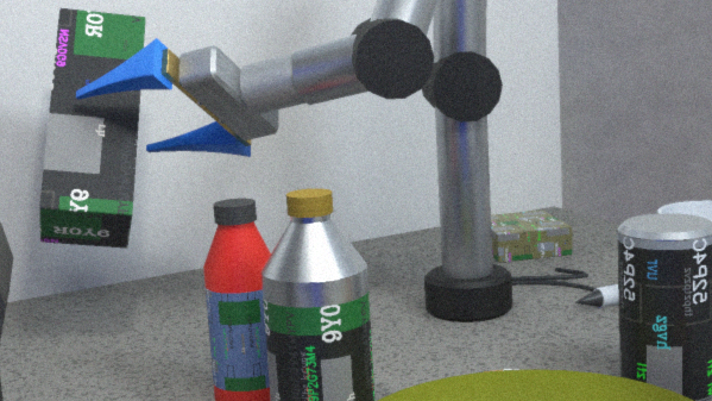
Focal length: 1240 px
Input: Which one is closer to the lens, point (99, 176) or point (657, 296), in this image?
A. point (99, 176) B. point (657, 296)
Output: B. point (657, 296)
Input: Which one is closer to the lens, the bottle at (237, 308) or point (100, 16), in this image?
A. point (100, 16) B. the bottle at (237, 308)
Output: B. the bottle at (237, 308)
Input: Which one is closer to the lens, point (10, 380) or point (277, 288), in this image?
A. point (10, 380) B. point (277, 288)
Output: B. point (277, 288)
Input: Which one is closer to the lens, point (258, 219) or point (625, 346), in this image?
A. point (625, 346) B. point (258, 219)
Output: A. point (625, 346)
Input: From point (99, 176), how far is the bottle at (237, 308)?
A. 30.2 centimeters B. 11.5 centimeters C. 18.6 centimeters
Output: C. 18.6 centimeters
